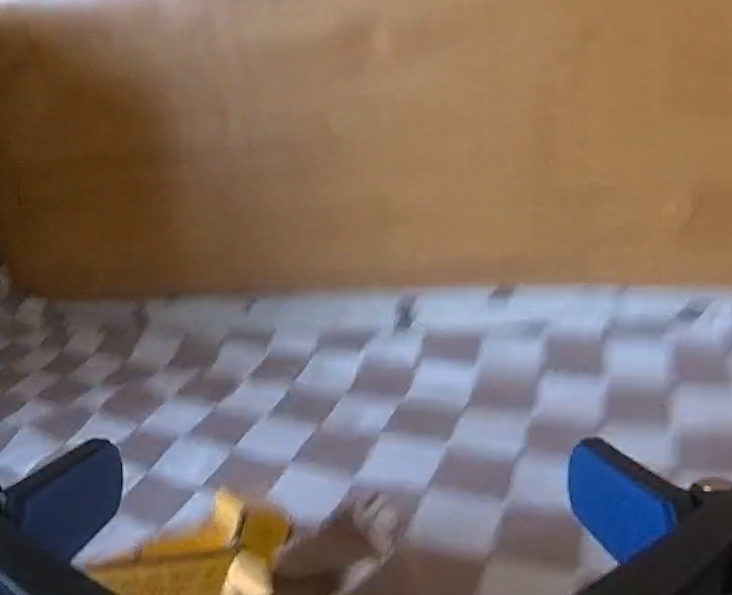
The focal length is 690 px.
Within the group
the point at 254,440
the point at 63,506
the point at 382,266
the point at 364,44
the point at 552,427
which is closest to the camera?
the point at 63,506

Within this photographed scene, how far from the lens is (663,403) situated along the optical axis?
0.358 meters

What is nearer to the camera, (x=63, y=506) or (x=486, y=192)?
(x=63, y=506)

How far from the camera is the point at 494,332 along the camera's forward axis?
44.7 centimetres

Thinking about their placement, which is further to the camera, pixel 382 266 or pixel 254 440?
pixel 382 266

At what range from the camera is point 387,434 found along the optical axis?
0.380 m

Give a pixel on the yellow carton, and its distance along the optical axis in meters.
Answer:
(198,564), 0.246 meters

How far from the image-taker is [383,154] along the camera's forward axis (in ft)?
1.507

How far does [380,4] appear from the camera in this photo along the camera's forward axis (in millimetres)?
420

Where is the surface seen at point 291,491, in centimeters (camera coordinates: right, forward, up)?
(-3.8, 34.1, -9.9)

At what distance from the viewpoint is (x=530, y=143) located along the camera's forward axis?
417 mm

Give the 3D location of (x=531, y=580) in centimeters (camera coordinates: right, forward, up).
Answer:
(6.7, 25.8, -11.5)

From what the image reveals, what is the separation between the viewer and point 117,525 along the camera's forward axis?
326mm

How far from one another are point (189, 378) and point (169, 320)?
9.5 centimetres

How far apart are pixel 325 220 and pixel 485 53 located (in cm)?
16.7

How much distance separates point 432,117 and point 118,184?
0.285 metres

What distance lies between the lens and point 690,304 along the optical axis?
1.328ft

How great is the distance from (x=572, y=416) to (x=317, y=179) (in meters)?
0.242
